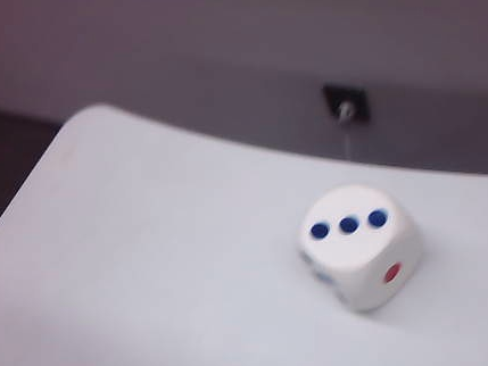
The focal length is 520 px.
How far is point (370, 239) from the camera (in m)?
0.411
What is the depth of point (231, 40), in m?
1.001
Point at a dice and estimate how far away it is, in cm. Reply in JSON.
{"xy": [361, 243], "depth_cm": 41.1}
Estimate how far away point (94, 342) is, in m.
0.528
